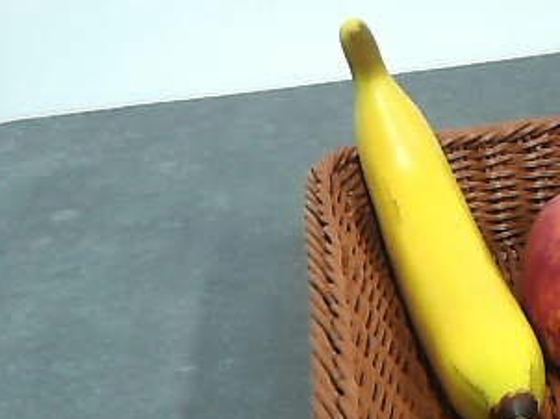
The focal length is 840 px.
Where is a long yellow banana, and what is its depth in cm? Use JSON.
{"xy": [479, 342], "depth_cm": 27.5}
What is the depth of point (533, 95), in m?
0.62
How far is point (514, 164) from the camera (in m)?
0.40
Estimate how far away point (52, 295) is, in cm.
43.6
